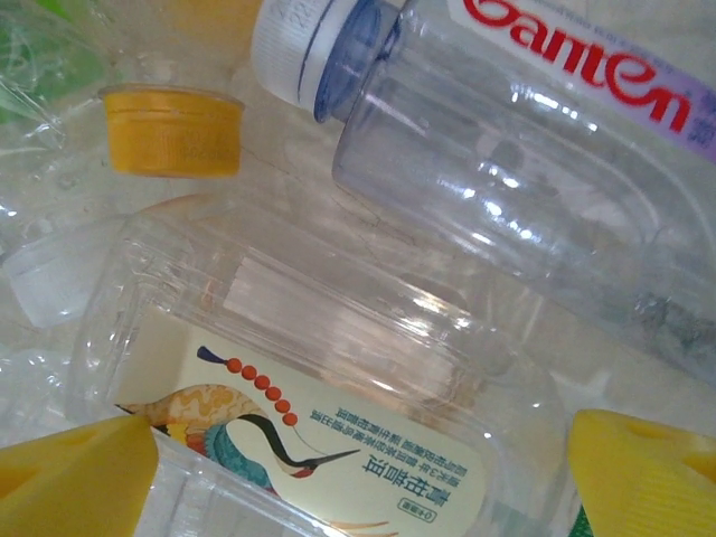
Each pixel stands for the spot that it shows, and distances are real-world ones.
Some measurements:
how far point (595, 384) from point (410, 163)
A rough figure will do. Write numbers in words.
Ten centimetres

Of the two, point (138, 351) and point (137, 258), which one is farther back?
Point (137, 258)

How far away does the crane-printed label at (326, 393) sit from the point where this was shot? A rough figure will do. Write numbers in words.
Eight centimetres

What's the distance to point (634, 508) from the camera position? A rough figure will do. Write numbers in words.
Seven centimetres

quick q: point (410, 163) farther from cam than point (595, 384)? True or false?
False

